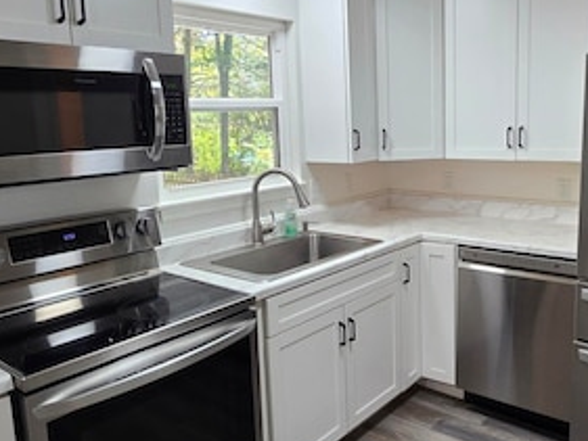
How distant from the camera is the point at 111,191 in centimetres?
231

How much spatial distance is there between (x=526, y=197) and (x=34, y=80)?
2530 millimetres

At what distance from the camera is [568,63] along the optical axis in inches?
104

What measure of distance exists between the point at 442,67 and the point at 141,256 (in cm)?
191

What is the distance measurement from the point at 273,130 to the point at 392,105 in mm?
681

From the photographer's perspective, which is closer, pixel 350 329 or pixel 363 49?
pixel 350 329

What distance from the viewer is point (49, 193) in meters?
2.15

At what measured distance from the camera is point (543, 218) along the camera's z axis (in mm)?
3025

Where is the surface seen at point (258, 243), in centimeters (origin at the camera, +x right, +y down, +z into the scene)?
(-15, 10, 278)

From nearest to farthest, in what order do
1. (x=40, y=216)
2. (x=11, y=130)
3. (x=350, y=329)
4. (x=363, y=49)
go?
(x=11, y=130)
(x=40, y=216)
(x=350, y=329)
(x=363, y=49)

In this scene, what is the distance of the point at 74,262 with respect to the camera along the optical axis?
7.04 ft

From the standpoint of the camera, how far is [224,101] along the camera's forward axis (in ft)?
9.23

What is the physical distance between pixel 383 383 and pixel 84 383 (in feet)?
5.22

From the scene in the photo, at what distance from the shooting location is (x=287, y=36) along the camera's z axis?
3061 mm

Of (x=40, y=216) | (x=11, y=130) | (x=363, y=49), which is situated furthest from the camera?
(x=363, y=49)

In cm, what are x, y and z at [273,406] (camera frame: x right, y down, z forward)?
(-6, 70, 220)

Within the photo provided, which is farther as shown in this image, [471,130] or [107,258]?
[471,130]

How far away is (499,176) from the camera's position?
324cm

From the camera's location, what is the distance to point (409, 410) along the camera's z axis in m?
2.96

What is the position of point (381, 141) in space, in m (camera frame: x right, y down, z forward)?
(0.52, -0.45, 3.12)

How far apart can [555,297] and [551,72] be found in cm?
115

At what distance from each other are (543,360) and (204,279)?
1.56 meters

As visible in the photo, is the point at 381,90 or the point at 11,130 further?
the point at 381,90
